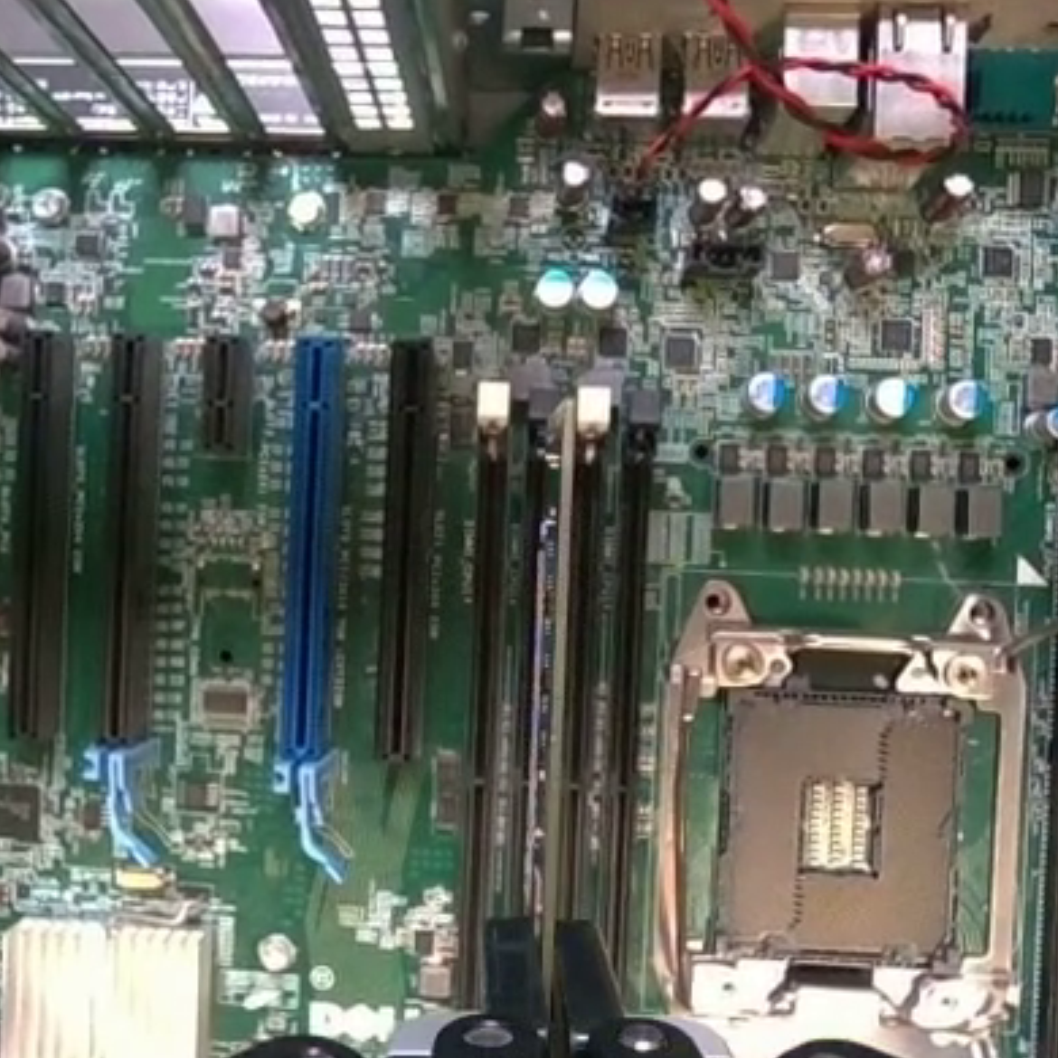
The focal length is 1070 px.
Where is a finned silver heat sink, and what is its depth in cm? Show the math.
Pixel: (99, 1013)
Endpoints: (1, 1021), (207, 1021)
Apparent span = 207 - 1 = 206 px
Actual span ~ 4.5 cm
Distance from the camera = focal length * actual span / apparent span = 1070 * 4.5 / 206 = 23.4 cm
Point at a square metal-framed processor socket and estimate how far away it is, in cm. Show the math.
Pixel: (839, 809)
Endpoints: (659, 824), (1025, 842)
Apparent span = sqrt((1025 - 659)**2 + (842 - 824)**2) = 366 px
Actual span ~ 7.9 cm
Distance from the camera = focal length * actual span / apparent span = 1070 * 7.9 / 366 = 23.1 cm
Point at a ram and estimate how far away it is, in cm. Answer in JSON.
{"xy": [541, 701], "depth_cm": 23.3}
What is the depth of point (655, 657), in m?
0.233
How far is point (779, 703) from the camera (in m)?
0.230
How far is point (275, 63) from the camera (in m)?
0.198
